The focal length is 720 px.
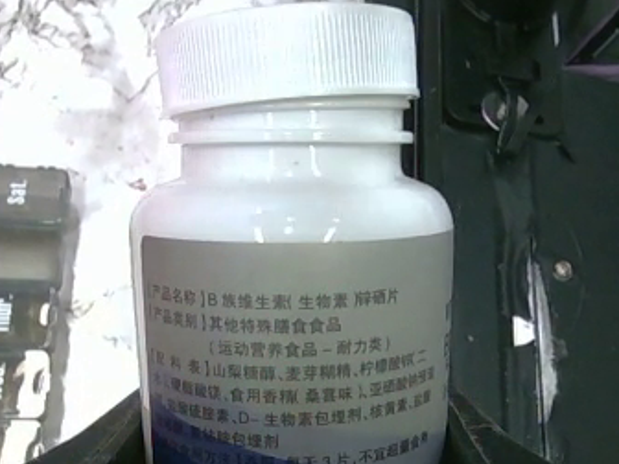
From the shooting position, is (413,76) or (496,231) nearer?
(413,76)

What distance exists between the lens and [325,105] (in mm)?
96

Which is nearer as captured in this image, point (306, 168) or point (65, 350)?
point (306, 168)

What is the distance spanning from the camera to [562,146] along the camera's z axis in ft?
1.356

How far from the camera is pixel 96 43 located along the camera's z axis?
0.395 m

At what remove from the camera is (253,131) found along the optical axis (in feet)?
0.314

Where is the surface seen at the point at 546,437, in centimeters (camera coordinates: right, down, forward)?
(11.3, 9.8, 33.2)

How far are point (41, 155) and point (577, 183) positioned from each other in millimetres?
284

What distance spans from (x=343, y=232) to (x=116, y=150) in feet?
0.970

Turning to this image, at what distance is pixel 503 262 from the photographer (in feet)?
1.235

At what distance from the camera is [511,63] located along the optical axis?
16.92 inches

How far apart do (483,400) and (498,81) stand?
0.619 ft

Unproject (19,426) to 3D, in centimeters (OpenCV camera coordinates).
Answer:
(-11.3, 7.6, 27.7)

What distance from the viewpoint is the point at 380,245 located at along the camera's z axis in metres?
0.093

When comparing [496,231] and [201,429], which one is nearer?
[201,429]

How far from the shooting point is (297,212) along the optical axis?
0.092 metres
